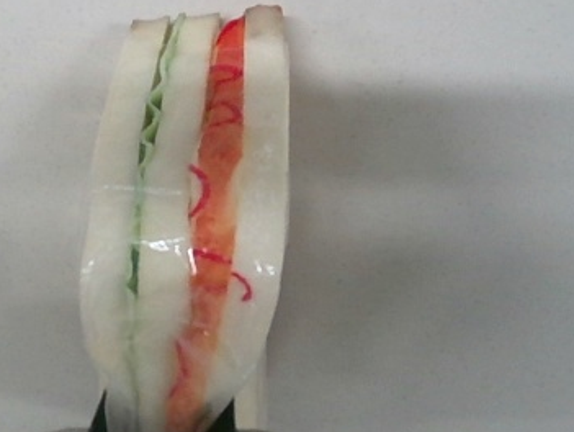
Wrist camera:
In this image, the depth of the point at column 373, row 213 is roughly 0.22 m.
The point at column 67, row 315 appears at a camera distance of 0.23 m.
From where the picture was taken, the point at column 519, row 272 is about 0.23 m away.
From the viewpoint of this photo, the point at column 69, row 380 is 0.24 m away.
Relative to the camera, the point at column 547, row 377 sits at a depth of 0.25 m.
